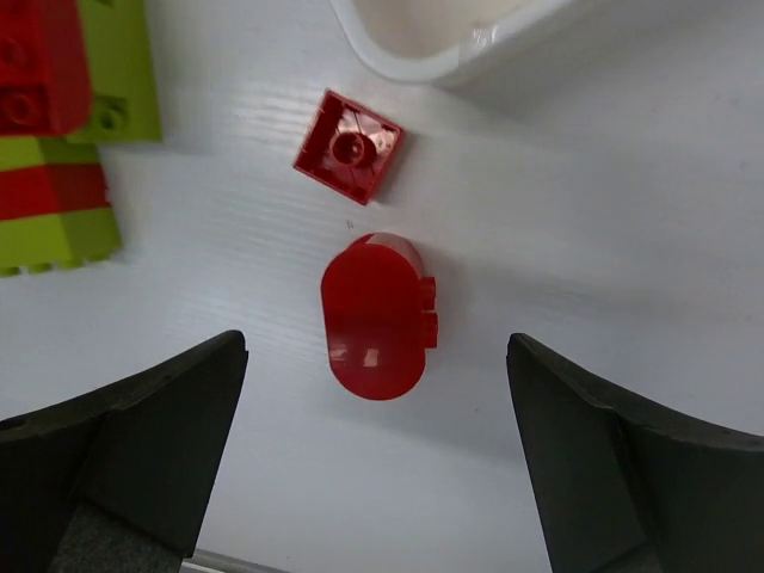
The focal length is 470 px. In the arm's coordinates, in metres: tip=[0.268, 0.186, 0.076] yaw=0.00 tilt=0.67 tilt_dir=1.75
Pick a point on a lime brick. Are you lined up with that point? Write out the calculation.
Lime brick: at (67, 239)
Where the gripper would land if lowered vertically: (388, 318)
Error right in the image ≈ -0.130 m
Error up in the image ≈ 0.028 m
Image right, in the arm's axes = (cos(yaw), sin(yaw)) = (cos(0.00), sin(0.00)) = (1.000, 0.000)
Image up, in the arm's axes = (-sin(yaw), cos(yaw)) = (0.000, 1.000)
Move = error right * image right + error up * image up = -0.130 * (1.000, 0.000) + 0.028 * (0.000, 1.000) = (-0.130, 0.028) m
New position = tip + move = (0.268, 0.186) + (-0.130, 0.028) = (0.138, 0.214) m
Length of the move = sqrt((-0.130)^2 + 0.028^2) = 0.133 m
Lined up (within 0.02 m)? 0.133 >= 0.02, so no
